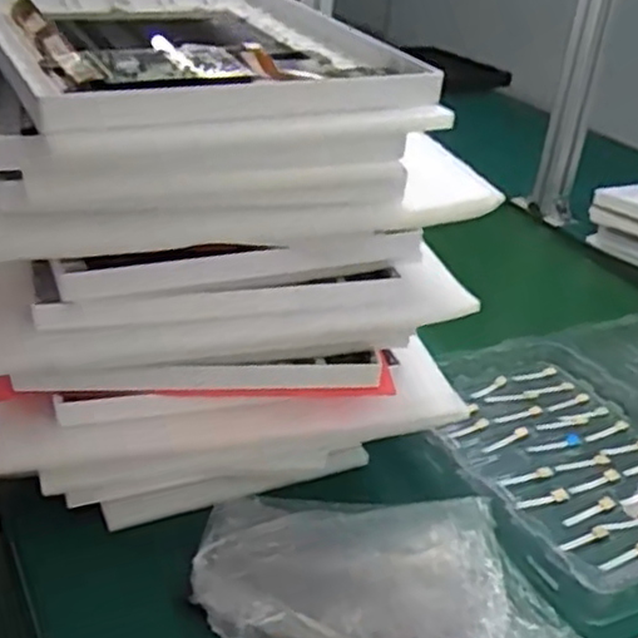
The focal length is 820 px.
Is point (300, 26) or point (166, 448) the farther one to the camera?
point (300, 26)

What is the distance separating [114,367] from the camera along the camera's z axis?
0.56 m

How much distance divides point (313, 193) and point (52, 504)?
0.32 meters

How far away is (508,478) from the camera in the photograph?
701 mm

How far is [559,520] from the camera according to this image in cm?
65.9

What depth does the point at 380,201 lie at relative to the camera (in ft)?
1.74

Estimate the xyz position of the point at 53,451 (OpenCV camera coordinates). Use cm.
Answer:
(-17.7, 8.9, 55.0)

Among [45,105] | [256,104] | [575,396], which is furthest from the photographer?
[575,396]

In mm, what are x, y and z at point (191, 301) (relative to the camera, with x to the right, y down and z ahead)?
(-84, -11, 542)

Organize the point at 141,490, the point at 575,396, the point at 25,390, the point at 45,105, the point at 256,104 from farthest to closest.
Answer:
the point at 575,396 → the point at 141,490 → the point at 25,390 → the point at 256,104 → the point at 45,105

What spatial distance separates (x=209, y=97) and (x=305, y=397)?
222 mm

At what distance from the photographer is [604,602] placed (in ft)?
1.90

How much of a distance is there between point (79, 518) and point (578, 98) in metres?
0.93

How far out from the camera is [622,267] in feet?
3.68

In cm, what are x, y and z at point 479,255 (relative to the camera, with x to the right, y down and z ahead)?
(24.2, -9.6, 123.7)

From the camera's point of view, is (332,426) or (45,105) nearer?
(45,105)

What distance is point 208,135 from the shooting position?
470 millimetres

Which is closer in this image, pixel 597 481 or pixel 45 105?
pixel 45 105

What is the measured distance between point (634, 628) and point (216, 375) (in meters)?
0.34

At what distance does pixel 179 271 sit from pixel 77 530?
0.758ft

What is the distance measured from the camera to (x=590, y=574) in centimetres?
60.1

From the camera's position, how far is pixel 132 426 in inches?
22.43

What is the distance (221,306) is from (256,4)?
0.32m
